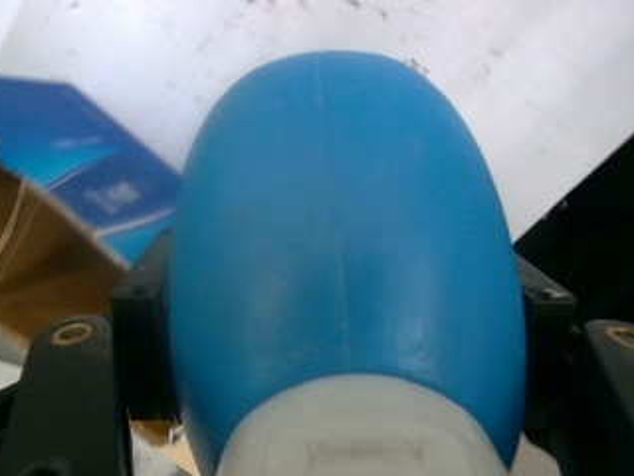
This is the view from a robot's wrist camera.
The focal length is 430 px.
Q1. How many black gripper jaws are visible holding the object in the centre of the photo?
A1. Two jaws

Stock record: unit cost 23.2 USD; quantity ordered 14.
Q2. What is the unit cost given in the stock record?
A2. The unit cost given in the stock record is 23.2 USD.

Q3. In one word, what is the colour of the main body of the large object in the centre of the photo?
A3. Blue

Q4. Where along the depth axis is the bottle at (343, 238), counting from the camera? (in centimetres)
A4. 6.9

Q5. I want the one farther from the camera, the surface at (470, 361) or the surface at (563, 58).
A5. surface at (563, 58)

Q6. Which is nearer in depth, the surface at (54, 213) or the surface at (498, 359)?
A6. surface at (498, 359)

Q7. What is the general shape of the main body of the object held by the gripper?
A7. A rounded oval

